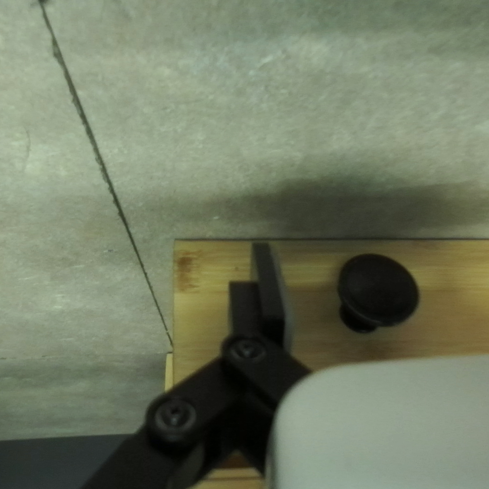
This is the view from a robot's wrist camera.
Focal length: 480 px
Measured across, the round black knob comes to 1.2 inches.
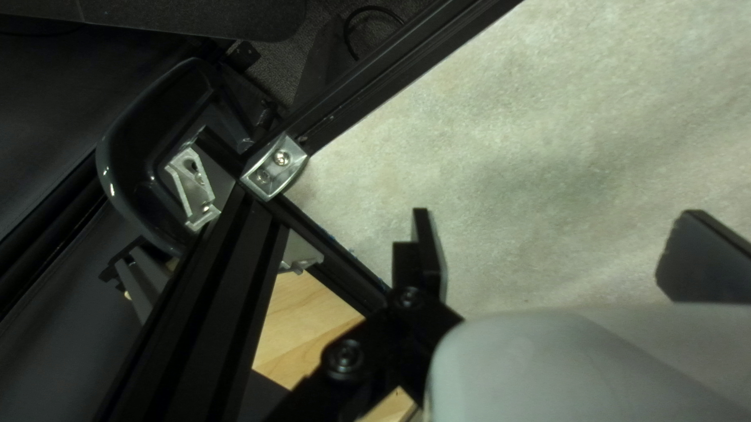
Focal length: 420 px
Measured across, the silver corner bracket at pixel (275, 164) comes to 0.9 inches.
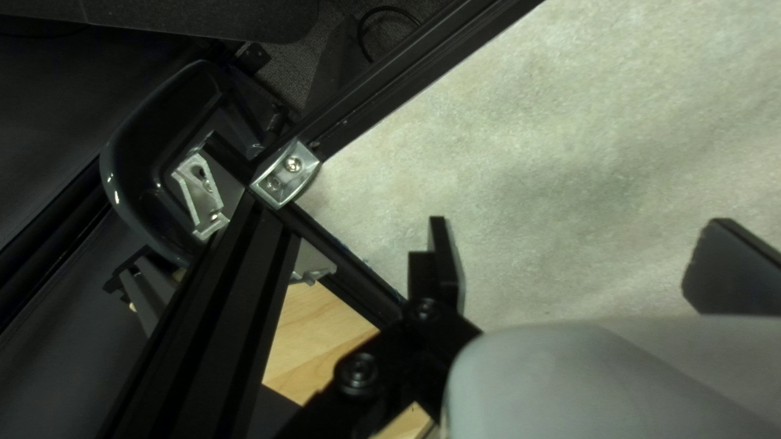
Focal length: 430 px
Measured across, the silver bracket at pixel (286, 172) comes to 0.9 inches.
